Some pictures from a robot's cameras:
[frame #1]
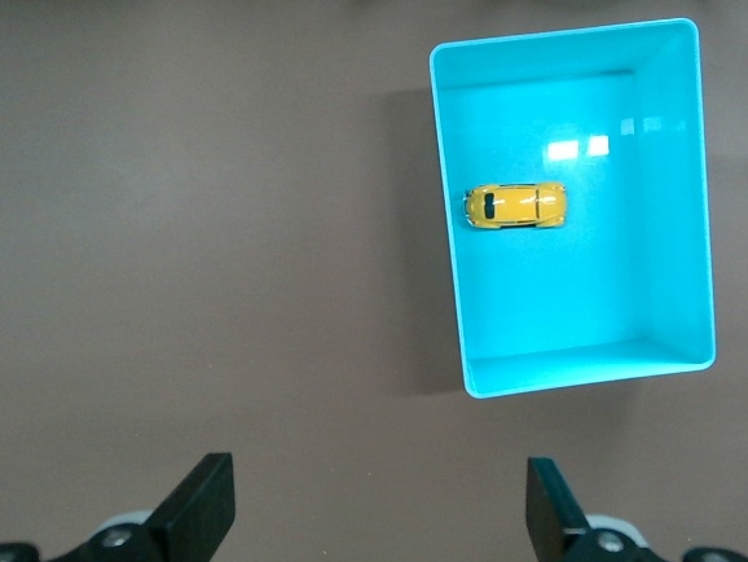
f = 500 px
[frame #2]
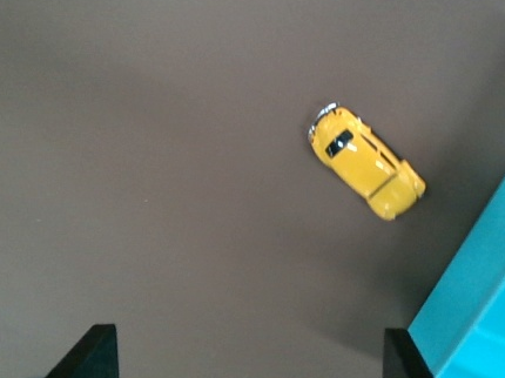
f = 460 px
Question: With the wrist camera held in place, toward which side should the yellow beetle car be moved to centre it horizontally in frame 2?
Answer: left

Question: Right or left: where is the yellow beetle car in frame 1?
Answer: right

